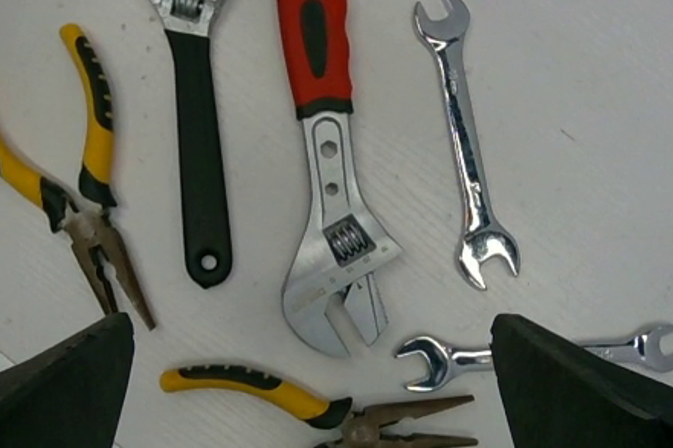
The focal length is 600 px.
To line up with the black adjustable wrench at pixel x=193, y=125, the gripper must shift left.
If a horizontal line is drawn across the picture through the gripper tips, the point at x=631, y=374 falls below it.
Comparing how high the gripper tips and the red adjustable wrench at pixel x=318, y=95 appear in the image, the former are lower.
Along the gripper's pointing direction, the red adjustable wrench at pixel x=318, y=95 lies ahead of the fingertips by 17.0 centimetres.
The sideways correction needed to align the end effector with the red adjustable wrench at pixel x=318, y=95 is 0.4 centimetres right.
